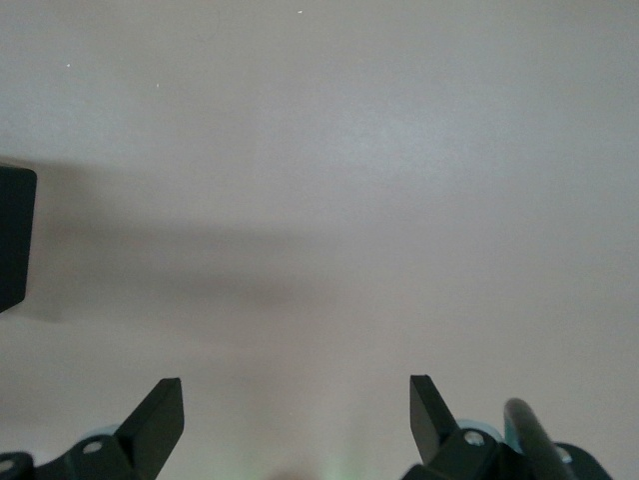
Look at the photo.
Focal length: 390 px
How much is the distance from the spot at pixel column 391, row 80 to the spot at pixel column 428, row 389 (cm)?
53.8
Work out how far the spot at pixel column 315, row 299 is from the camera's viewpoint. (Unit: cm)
63.4
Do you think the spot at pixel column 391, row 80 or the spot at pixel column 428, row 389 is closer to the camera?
spot at pixel column 428, row 389
